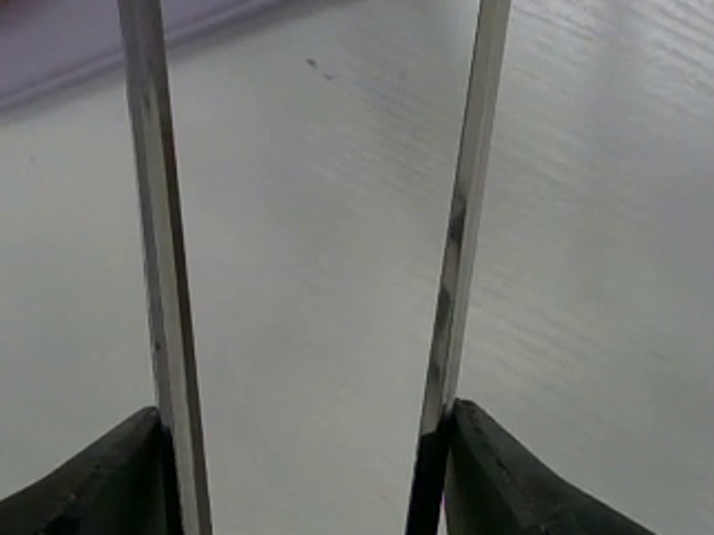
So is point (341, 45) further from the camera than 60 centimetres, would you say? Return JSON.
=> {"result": false}
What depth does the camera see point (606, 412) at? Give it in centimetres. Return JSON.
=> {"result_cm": 25}
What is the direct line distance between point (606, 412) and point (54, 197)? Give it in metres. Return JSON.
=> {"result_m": 0.21}
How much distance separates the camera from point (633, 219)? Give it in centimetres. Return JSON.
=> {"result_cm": 24}
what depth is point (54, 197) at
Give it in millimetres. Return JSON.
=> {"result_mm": 320}
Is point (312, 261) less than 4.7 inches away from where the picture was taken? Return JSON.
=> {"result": false}
